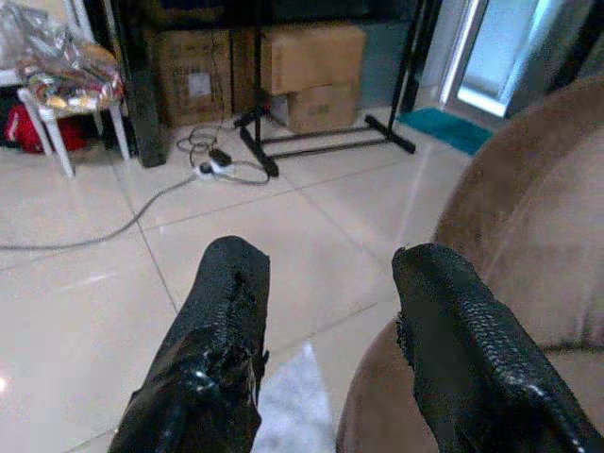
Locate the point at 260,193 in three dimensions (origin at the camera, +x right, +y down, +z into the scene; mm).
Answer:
(-150, -97, 1326)

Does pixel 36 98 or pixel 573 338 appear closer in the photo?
pixel 573 338

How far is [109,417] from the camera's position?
74.0cm

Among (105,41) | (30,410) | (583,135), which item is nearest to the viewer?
(583,135)

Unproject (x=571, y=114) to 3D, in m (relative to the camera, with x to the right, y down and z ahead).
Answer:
(0.266, -0.107, 0.383)

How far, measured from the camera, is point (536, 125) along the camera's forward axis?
1.282 ft

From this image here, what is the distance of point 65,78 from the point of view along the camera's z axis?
3.836ft

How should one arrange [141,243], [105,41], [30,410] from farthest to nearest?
[105,41] → [141,243] → [30,410]

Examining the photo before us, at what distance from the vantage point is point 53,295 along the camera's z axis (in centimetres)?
93.9

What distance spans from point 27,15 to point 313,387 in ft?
4.91

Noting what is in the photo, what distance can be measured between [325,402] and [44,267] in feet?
3.02

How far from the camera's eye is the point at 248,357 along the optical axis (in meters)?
0.06

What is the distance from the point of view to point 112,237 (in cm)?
111.3

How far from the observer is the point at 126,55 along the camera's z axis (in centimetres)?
119.8

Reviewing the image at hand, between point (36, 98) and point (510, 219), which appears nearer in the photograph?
point (510, 219)

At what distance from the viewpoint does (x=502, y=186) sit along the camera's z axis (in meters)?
0.38

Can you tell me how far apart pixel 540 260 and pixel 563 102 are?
0.17 metres

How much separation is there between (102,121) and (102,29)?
0.35 m

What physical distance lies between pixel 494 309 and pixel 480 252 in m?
0.34

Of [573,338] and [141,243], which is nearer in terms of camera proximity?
[573,338]

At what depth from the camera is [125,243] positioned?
1092 mm

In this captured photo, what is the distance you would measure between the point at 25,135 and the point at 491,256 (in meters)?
1.58

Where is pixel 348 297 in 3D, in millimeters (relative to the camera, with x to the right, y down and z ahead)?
(115, 193, 988)
